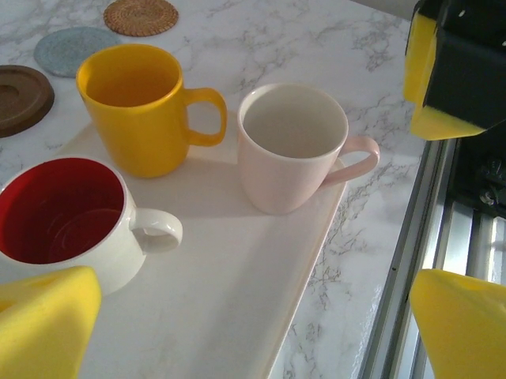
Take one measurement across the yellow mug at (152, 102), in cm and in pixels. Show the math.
Real size ~ 11.2 cm
Edge pixels: (119, 45), (184, 158)
Apparent size = sqrt((184 - 119)**2 + (158 - 45)**2) = 130 px
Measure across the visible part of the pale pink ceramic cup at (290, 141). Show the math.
Real size ~ 9.1 cm
Edge pixels: (240, 167), (345, 113)
Apparent size = sqrt((345 - 240)**2 + (167 - 113)**2) = 118 px
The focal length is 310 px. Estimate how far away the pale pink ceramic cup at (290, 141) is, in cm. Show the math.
Depth = focal length * real size / apparent size = 310 * 9.1 / 118 = 23.9 cm
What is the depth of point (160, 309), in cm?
24.3
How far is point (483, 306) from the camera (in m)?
0.069
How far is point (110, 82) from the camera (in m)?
0.273
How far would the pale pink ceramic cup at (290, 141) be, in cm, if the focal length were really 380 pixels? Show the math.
Depth = focal length * real size / apparent size = 380 * 9.1 / 118 = 29.3 cm
